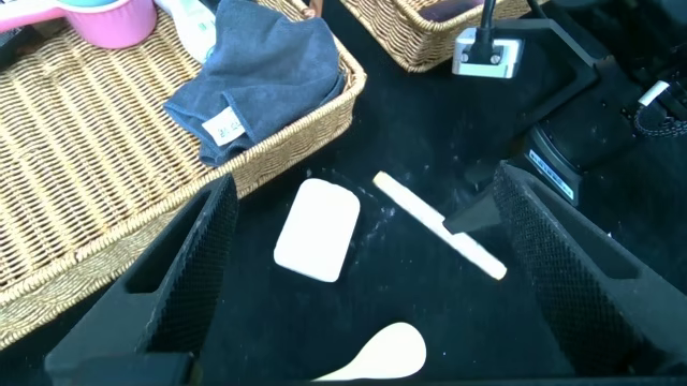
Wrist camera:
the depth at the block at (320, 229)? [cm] 30.5 cm
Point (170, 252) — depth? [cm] 8.9 cm
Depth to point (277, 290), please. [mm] 301 mm
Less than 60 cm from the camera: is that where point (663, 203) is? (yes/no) yes
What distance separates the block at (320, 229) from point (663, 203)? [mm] 400 mm
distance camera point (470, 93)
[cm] 41.8 cm
